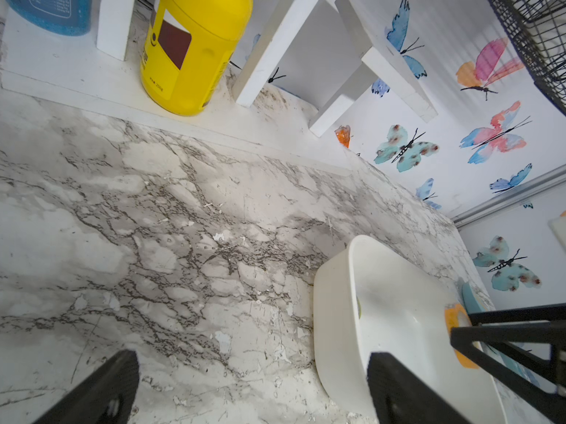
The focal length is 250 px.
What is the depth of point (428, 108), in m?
0.320
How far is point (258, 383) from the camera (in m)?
0.202
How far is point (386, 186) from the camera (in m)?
0.550
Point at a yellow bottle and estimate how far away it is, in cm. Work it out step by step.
Location: (196, 29)
Endpoints: (145, 41), (229, 60)
Span in pixels = √((229 - 145)² + (60 - 41)²) = 86 px
Real span ≈ 7.3 cm
Depth = focal length × real span / span in pixels = 250 × 7.3 / 86 = 21.2 cm
